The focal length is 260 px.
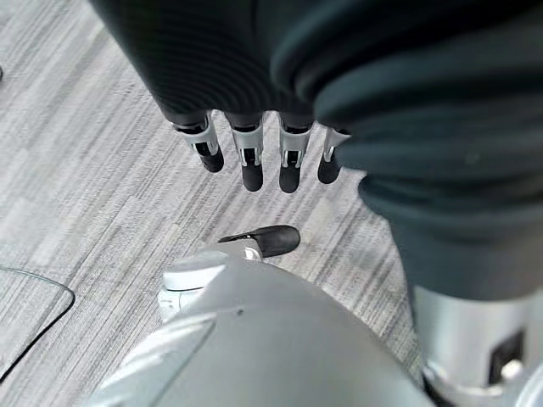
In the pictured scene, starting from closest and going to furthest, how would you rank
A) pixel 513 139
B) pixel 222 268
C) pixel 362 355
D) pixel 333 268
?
pixel 513 139 → pixel 362 355 → pixel 222 268 → pixel 333 268

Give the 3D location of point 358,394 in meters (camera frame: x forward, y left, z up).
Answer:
(0.076, -0.023, -0.051)

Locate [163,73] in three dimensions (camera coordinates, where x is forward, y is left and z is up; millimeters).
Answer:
(74, 32, 41)

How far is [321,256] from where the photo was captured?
0.519 meters

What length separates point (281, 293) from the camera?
125mm

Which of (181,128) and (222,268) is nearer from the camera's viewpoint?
(181,128)

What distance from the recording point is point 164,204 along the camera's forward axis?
1.745ft

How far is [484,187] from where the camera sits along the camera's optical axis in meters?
0.050

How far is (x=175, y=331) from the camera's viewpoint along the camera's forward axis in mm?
107

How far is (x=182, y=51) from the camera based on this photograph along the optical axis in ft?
0.215

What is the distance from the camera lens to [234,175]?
1.748 feet

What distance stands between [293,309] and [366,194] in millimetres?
62

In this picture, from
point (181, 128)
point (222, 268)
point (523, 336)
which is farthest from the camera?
point (222, 268)

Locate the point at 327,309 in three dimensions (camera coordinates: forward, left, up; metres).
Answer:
(0.114, -0.021, -0.039)

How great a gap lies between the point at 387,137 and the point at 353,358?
0.235 ft

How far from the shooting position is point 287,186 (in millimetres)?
195

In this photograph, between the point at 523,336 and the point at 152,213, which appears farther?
the point at 152,213

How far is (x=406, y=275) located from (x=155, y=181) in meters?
0.548

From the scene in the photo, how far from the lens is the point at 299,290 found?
0.423ft

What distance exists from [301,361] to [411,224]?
0.055 meters

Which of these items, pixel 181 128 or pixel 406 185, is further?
pixel 181 128

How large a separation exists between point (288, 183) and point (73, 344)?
59.7cm

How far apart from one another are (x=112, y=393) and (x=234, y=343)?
0.127ft
